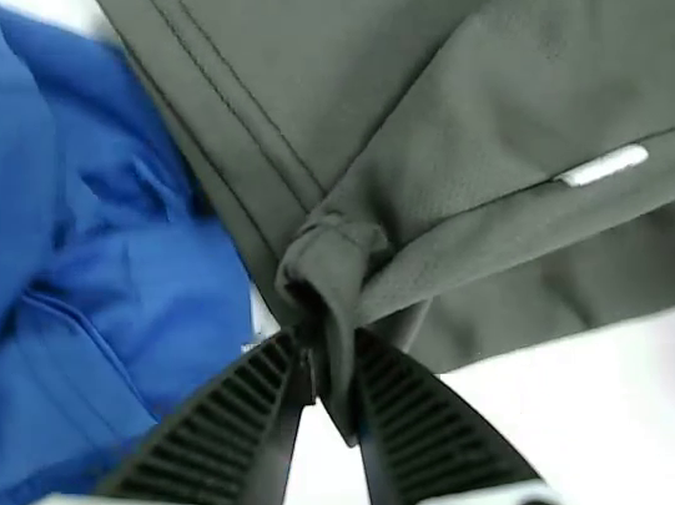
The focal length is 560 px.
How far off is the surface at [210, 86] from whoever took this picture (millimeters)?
164

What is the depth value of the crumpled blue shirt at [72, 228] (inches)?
7.1

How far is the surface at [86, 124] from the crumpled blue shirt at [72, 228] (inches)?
1.3

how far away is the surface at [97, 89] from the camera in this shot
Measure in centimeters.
17.1

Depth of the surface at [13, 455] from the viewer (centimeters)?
18.6

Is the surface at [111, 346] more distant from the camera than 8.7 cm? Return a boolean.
true

